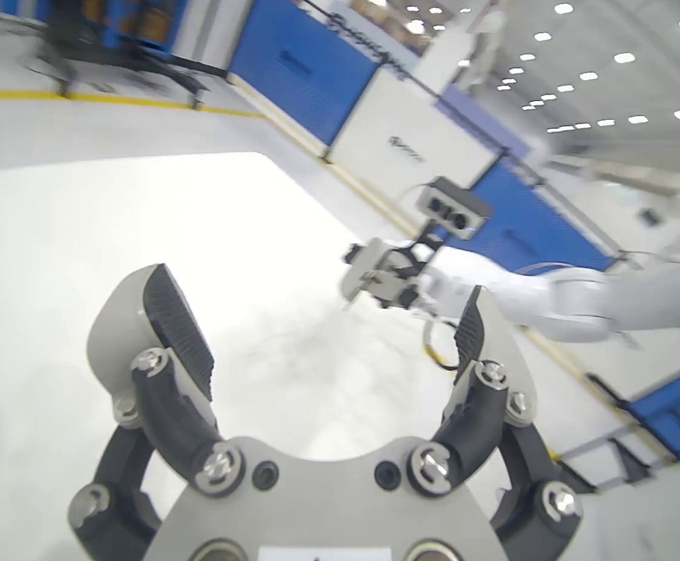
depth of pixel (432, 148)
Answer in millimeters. That's 2933 mm.
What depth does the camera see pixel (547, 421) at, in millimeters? Maybe 2226 mm.
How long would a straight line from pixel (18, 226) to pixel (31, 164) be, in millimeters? Roughly 1350 mm in a straight line.
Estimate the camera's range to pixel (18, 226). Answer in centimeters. Approximately 27.7 cm.
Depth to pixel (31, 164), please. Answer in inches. I'd say 43.4 in.
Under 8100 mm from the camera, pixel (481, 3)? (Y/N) Y.
